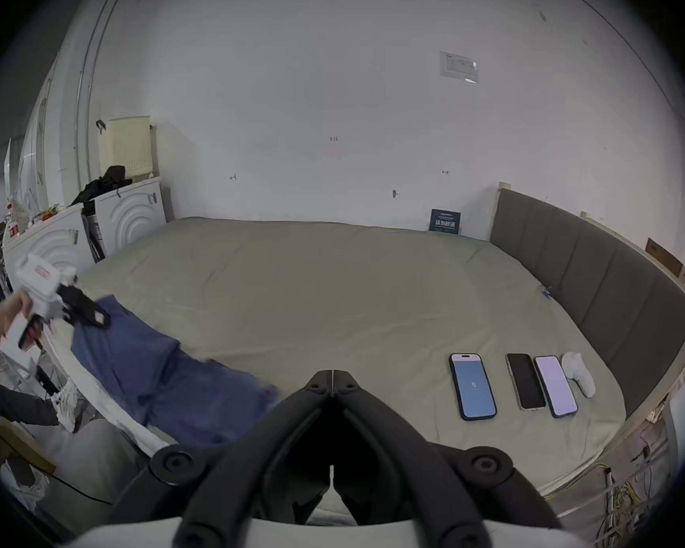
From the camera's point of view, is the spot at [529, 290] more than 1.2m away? No
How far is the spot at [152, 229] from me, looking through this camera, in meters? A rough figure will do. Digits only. 1.15
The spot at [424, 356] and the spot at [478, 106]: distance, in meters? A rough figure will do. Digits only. 1.28
